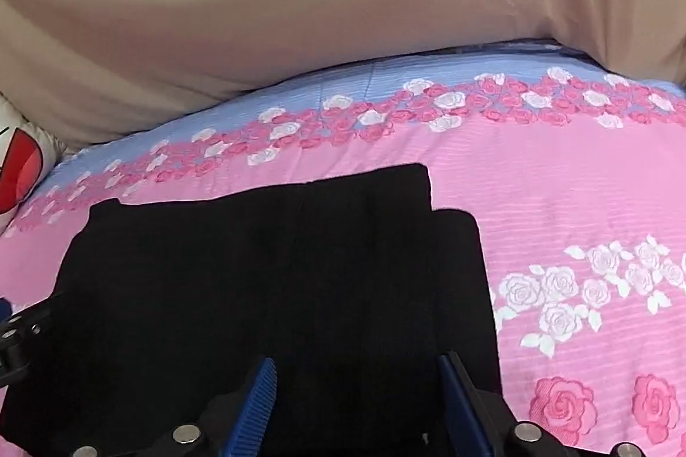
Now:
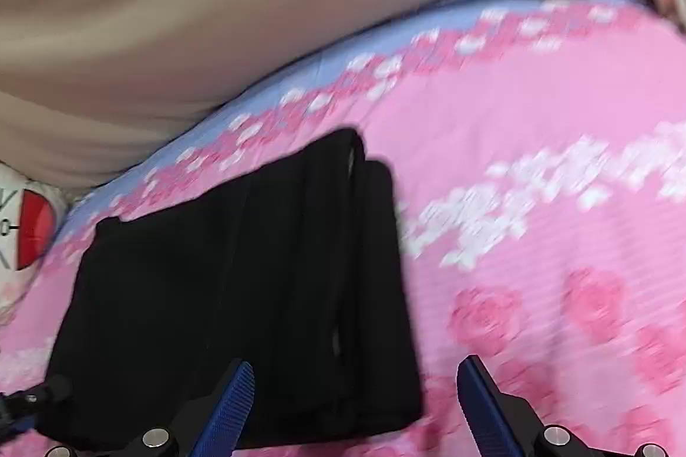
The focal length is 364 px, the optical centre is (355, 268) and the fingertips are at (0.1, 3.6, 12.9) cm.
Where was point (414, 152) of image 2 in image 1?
[488, 209]
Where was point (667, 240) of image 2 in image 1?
out of view
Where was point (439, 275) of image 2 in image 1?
[520, 357]
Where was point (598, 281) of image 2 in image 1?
[658, 387]
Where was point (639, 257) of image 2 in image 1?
out of view
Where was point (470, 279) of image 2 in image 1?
[550, 367]
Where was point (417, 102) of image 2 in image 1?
[486, 151]
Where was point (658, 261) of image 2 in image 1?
out of view
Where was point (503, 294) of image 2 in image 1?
[579, 387]
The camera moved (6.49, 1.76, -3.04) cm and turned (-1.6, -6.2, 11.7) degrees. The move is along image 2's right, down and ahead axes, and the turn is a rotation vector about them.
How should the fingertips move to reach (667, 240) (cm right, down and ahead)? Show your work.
Match in image 1: out of view, so can't triangulate
Depth ≈ 14.1 cm
Right of the camera ≈ 16.8 cm
Down from the camera ≈ -1.5 cm
From the fingertips = (right, down, depth) - fingertips = (16.8, -1.5, 14.1) - (0.1, 3.6, 12.9) = (16.7, -5.1, 1.2) cm
Between the fingers? no
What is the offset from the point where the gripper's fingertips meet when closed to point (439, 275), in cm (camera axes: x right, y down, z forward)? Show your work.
Match in image 1: (520, 357)
Lens distortion: too large to triangulate
Depth ≈ 19.0 cm
Right of the camera = (x - centre x) * depth / focal length = (439 - 355) * 19.0 / 364 = 4.4 cm
Down from the camera = (y - centre y) * depth / focal length = (275 - 268) * 19.0 / 364 = 0.4 cm
From the fingertips = (right, down, depth) - fingertips = (4.4, 0.4, 19.0) - (0.1, 3.6, 12.9) = (4.3, -3.2, 6.1) cm
Between the fingers? no
